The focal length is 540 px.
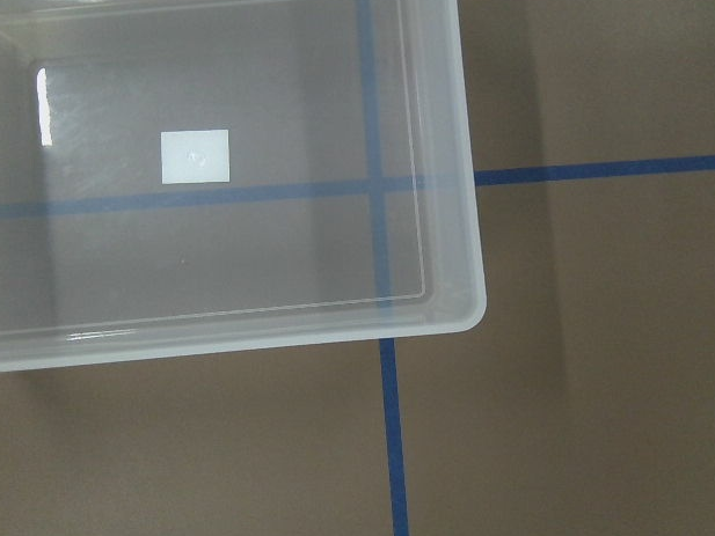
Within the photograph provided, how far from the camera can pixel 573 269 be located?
14.14 inches

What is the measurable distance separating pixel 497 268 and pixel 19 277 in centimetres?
31.6

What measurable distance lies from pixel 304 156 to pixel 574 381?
0.234 meters

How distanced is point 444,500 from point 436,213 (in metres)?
0.189

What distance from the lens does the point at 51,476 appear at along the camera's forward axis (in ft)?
1.150

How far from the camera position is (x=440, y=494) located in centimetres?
35.2

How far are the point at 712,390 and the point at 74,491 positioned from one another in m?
0.426

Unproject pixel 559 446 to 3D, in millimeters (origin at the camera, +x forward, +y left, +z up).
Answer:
(354, -133, -118)

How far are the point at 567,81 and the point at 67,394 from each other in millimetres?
392

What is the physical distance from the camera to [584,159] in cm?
36.3

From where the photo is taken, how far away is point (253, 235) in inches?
14.10

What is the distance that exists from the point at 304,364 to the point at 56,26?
0.921ft

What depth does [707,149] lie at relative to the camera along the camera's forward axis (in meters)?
0.363

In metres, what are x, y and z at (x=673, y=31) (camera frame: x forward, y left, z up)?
(0.367, -0.217, 0.162)

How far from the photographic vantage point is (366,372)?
35.5 cm

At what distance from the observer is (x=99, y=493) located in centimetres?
35.0

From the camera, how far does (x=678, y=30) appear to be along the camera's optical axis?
36.7cm

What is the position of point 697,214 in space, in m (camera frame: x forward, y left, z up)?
(0.361, -0.229, 0.036)
